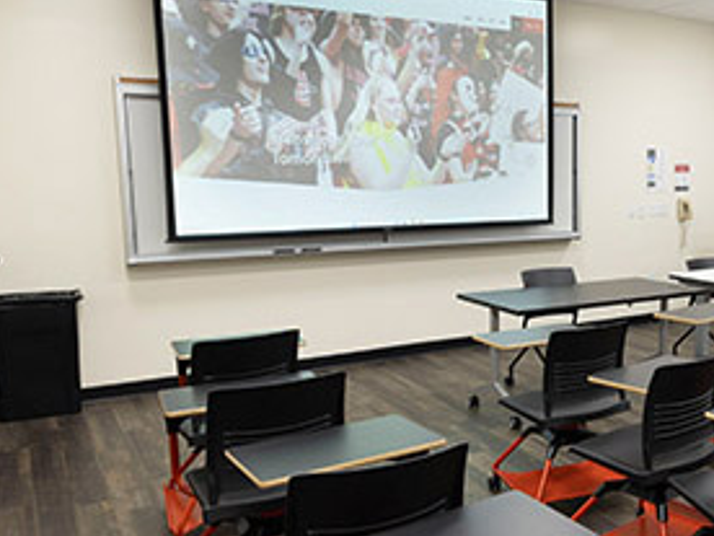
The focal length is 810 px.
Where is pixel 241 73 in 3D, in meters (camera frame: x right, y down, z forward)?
(-0.75, -1.40, 6.31)

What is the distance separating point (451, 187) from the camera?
706cm

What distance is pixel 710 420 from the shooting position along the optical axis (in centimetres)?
300

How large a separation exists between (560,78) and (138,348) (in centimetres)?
432

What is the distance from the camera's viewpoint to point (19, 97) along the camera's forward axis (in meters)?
6.13

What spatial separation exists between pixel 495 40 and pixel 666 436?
476 cm

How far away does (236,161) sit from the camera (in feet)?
21.0

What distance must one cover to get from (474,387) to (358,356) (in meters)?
1.32

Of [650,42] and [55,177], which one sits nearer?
[55,177]

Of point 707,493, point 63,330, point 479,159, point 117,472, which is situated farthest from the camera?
point 479,159

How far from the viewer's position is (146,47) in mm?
6301

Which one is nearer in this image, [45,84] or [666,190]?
[45,84]

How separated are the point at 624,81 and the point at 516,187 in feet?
5.76

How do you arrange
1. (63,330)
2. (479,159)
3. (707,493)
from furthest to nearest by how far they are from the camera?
(479,159)
(63,330)
(707,493)

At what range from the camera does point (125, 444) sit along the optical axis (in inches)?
209

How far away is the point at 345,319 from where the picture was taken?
6.97 metres

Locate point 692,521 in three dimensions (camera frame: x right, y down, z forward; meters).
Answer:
(1.48, 1.14, 3.33)

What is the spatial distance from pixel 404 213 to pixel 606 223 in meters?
2.29

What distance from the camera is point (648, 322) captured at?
7.85m

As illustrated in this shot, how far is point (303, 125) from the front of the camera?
6507mm

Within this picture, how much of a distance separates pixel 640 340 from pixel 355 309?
2696mm

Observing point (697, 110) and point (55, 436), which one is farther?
point (697, 110)

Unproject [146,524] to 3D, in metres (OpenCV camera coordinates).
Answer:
(-0.92, 1.19, 4.08)
